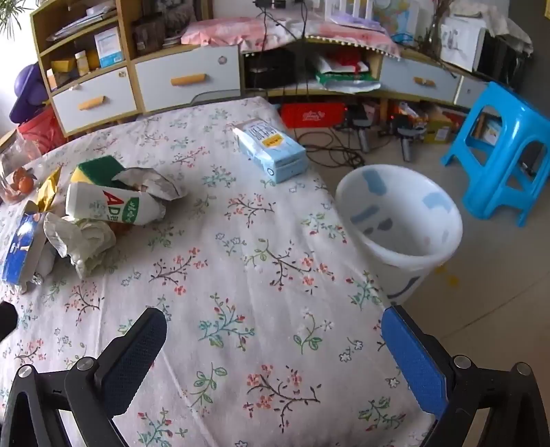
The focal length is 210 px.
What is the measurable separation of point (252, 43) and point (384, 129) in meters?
0.777

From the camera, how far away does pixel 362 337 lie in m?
0.189

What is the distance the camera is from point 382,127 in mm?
1073

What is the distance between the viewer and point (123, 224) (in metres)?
0.265

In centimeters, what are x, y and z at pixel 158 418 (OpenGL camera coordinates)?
(-9.9, -16.2, -14.0)

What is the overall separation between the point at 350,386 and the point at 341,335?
0.159 feet

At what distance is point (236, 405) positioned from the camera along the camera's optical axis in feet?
0.504

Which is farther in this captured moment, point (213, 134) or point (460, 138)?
point (460, 138)

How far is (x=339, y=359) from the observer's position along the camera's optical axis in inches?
6.99

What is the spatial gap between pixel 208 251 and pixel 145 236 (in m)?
0.088

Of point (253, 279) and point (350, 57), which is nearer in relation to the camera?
point (253, 279)

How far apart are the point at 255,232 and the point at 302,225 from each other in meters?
0.055

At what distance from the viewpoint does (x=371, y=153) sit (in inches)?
38.88

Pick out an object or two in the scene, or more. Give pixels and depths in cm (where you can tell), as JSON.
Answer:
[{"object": "light blue carton", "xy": [270, 150], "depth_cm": 31.5}, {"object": "yellow-green sponge", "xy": [96, 170], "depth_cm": 23.7}, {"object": "white bin", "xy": [400, 227], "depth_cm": 43.4}, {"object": "flattened blue box", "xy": [21, 244]}, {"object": "blue stool", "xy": [502, 148]}]

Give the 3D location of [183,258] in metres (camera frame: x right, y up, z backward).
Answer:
(-0.099, -0.031, -0.247)

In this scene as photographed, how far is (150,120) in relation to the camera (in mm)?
463

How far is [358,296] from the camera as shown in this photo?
21.6 cm

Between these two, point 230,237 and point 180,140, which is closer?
point 230,237
